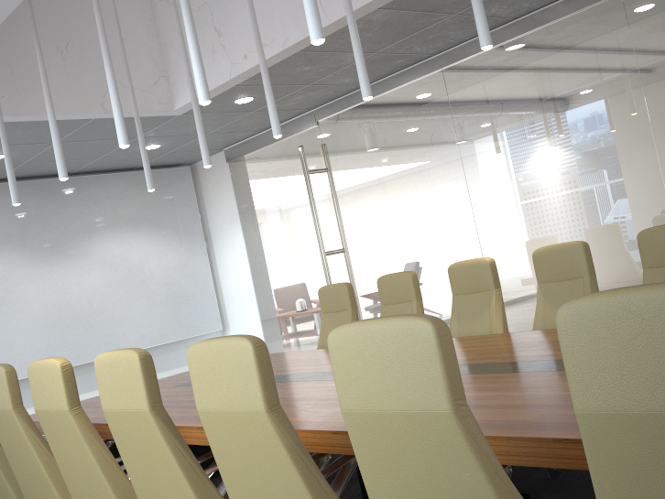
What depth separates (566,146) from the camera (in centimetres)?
761

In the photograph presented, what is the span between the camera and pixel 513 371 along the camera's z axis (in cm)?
401

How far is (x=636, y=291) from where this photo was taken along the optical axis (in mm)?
1715

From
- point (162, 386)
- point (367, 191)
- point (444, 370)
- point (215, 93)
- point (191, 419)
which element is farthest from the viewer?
point (367, 191)

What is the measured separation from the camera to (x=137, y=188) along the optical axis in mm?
11334

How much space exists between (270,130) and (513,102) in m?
3.71

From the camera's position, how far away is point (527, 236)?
8052 mm

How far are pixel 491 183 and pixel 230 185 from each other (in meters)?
4.49

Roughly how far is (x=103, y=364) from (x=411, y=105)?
602cm

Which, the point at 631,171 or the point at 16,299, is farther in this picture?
the point at 16,299

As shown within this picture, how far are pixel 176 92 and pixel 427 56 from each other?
263 centimetres

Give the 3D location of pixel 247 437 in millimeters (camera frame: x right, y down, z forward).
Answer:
(-298, 659, 2846)

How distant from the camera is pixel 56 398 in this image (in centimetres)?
398

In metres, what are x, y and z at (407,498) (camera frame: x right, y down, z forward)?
(0.21, 0.72, 2.38)

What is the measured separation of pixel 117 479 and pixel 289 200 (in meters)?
6.88

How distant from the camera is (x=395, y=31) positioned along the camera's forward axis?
726cm

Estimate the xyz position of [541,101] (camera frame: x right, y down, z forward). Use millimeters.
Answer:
(1959, -1394, 7729)

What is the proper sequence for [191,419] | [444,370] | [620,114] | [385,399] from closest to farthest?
[444,370] → [385,399] → [191,419] → [620,114]

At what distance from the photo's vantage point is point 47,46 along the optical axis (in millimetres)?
7536

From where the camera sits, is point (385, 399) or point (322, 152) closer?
point (385, 399)

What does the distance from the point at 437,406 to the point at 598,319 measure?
540 mm

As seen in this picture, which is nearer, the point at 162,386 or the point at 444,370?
the point at 444,370

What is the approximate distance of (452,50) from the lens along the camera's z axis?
27.4 feet
